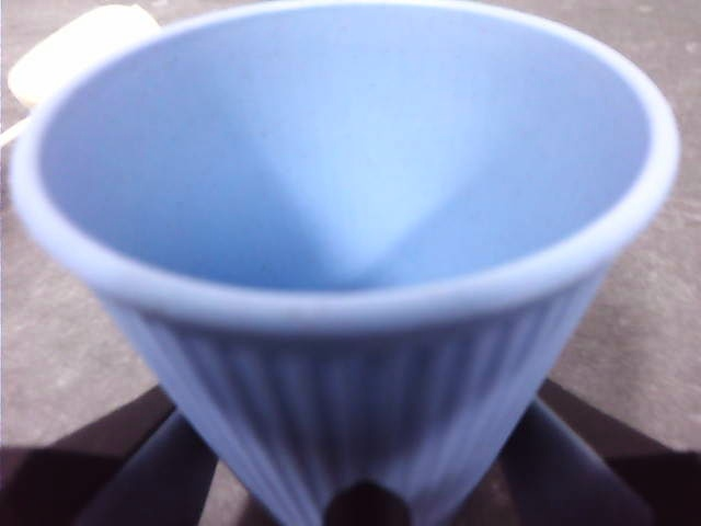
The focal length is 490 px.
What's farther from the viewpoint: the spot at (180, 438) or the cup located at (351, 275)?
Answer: the cup located at (351, 275)
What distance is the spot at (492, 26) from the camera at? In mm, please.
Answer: 90 millimetres
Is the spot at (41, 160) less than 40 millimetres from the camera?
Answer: no
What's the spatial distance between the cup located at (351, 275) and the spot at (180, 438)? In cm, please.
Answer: 5.7 centimetres
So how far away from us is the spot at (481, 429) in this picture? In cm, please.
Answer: 6.9 centimetres
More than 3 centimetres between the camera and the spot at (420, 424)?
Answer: yes
